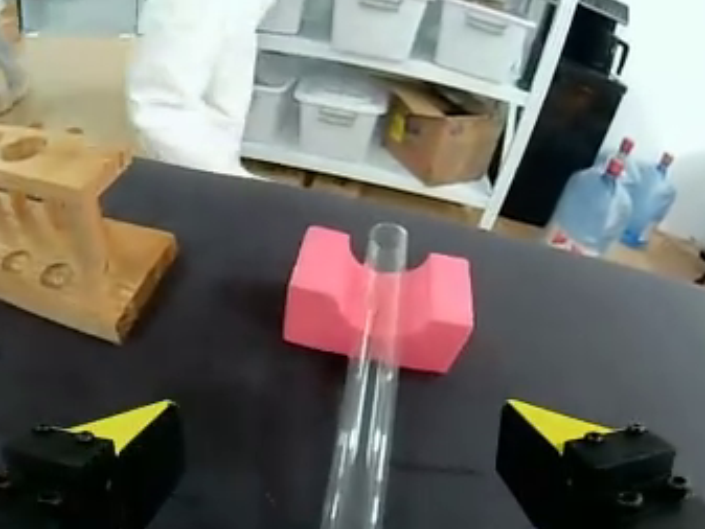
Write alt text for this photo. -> A clear tube rests in the notch of a block on a dark table, with a wooden rack to the left and storage shelves behind.
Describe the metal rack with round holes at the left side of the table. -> The rack with round holes at the left is made of wood, not metal.
what is distance of the wooden rack at (x=15, y=216) to the camera -> I'd estimate 201mm.
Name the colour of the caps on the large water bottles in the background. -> The caps on the large water bottles are red.
From the camera's point of view, is the dark desk at (x=590, y=341) more than 400mm away? (Y/N) -> N
